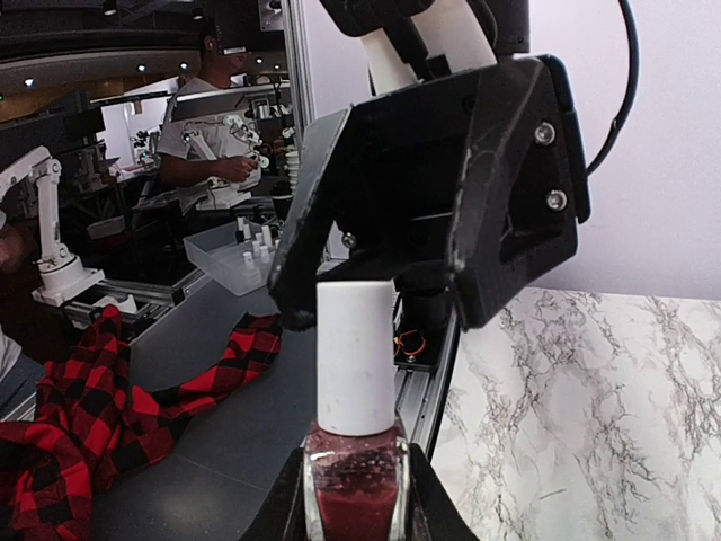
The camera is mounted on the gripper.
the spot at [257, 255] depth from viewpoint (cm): 72.3
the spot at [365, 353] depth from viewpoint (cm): 7.1
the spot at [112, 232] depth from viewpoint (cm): 234.3
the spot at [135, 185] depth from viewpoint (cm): 303.8
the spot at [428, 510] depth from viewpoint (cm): 6.3
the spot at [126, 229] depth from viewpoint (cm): 247.4
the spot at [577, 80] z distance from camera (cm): 52.0
